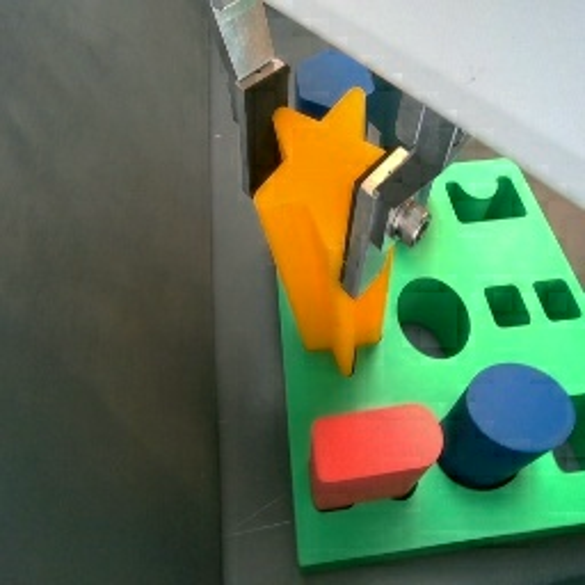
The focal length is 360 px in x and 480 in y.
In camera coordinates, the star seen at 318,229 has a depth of 0.131 m.
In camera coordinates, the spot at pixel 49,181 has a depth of 0.241 m.
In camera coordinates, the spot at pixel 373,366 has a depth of 0.235 m.
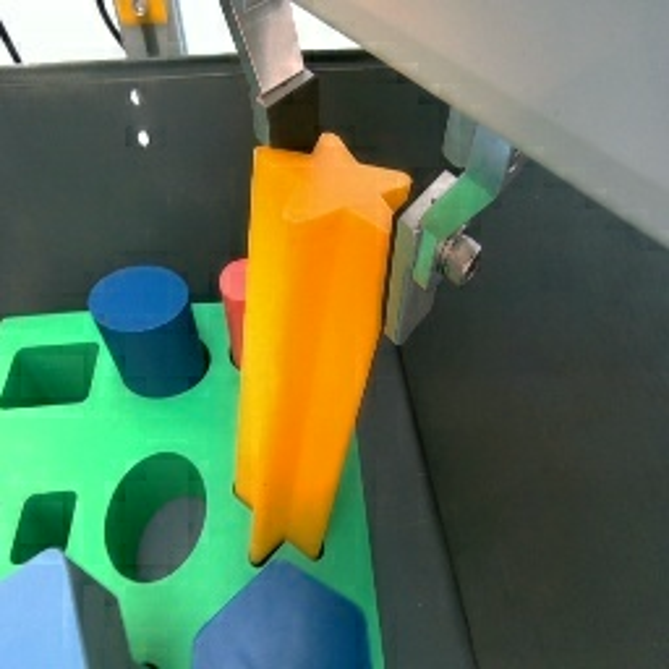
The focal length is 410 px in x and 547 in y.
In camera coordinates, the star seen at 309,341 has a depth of 0.143 m.
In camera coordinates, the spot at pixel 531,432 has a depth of 0.236 m.
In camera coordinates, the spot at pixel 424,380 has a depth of 0.302 m.
